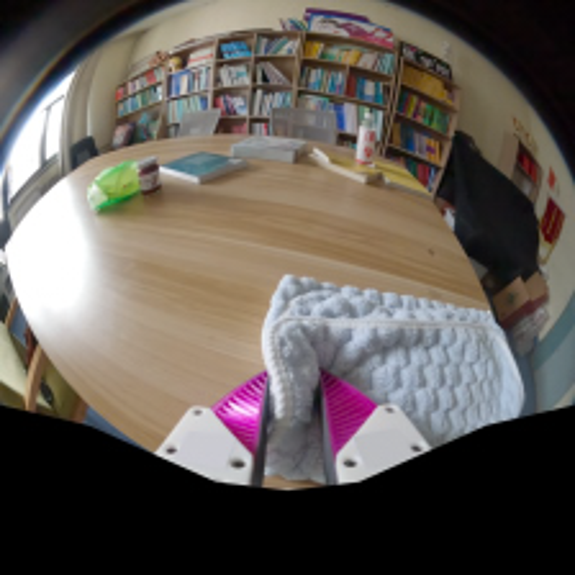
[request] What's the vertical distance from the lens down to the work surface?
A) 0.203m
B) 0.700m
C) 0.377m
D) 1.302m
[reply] A
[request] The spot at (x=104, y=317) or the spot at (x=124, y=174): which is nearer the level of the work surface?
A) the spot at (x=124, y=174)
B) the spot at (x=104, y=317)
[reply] B
